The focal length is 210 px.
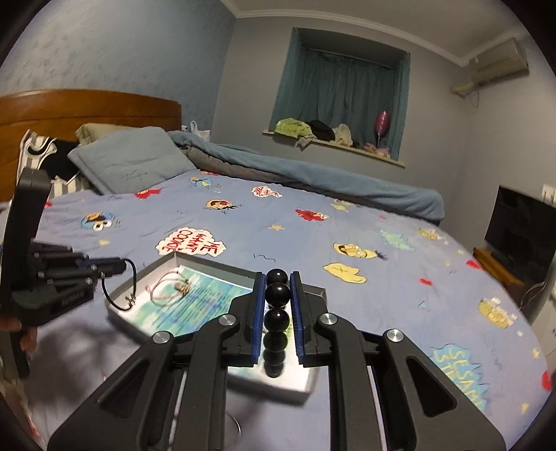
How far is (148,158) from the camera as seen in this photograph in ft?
2.99

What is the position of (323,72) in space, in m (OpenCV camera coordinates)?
(0.656, -2.097, 2.281)

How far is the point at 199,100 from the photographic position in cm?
185.9

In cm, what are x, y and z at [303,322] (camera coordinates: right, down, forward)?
(1.1, 3.6, 7.5)

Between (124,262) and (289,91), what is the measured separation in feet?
8.30

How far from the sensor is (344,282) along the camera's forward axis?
1.357ft

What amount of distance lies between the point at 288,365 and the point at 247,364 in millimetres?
204

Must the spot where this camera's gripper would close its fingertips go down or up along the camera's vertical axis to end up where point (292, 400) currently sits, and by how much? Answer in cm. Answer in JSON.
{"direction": "down", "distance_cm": 14.6}

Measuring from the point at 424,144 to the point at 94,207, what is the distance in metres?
2.71

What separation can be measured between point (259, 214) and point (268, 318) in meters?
0.63

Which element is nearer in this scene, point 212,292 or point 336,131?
point 212,292

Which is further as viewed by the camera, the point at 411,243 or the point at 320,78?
the point at 320,78

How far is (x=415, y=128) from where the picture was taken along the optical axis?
1.77m

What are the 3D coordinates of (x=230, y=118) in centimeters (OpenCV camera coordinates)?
(-51.8, -127.8, 224.3)

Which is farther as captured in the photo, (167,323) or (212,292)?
(212,292)

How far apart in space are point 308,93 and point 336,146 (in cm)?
98.7

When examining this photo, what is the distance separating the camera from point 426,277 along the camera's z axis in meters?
0.45

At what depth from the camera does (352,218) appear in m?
0.85

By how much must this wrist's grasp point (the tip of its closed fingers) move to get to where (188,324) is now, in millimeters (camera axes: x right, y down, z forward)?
(-124, 102, 135)

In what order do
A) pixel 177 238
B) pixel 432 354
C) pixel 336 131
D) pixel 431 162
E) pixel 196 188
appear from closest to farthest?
pixel 432 354
pixel 177 238
pixel 196 188
pixel 431 162
pixel 336 131

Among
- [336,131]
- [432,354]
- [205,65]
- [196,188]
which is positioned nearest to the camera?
[432,354]

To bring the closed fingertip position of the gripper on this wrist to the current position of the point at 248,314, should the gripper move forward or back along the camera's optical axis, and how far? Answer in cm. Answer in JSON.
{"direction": "back", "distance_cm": 4.8}

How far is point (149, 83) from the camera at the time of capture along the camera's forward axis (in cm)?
115.2

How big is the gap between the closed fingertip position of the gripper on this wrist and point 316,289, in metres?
0.23

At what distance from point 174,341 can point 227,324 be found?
21 mm

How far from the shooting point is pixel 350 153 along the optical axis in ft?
6.87

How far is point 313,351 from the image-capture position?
0.06 meters
